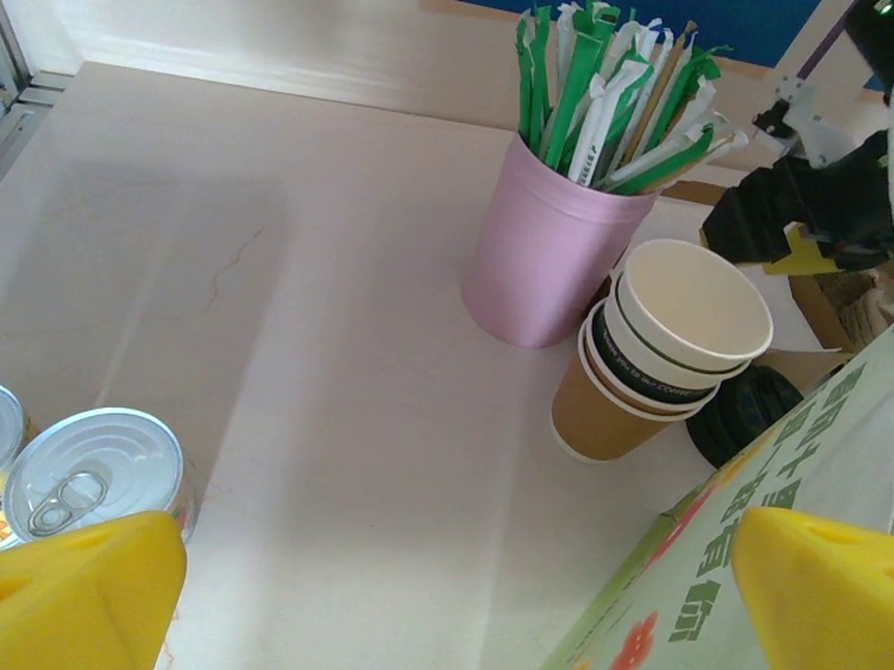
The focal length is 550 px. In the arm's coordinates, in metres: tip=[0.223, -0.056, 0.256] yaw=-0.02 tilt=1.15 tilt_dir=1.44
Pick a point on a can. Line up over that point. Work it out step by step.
Can: at (91, 468)
Going straight down, the gripper lands: below the image
Error right in the image ≈ -0.139 m
Error up in the image ≈ 0.086 m
Image right, in the arm's axes = (cos(yaw), sin(yaw)) = (cos(-0.02), sin(-0.02)) = (1.000, -0.020)
Image up, in the arm's axes = (-sin(yaw), cos(yaw)) = (0.020, 1.000)
Move = error right × image right + error up × image up = -0.139 × (1.000, -0.020) + 0.086 × (0.020, 1.000) = (-0.137, 0.089) m
Goal = tip + move = (0.223, -0.056) + (-0.137, 0.089) = (0.086, 0.033) m
Distance to move = √((-0.137)² + 0.089²) = 0.163 m
Already lined up (within 0.02 m)? 0.163 ≥ 0.02, so no
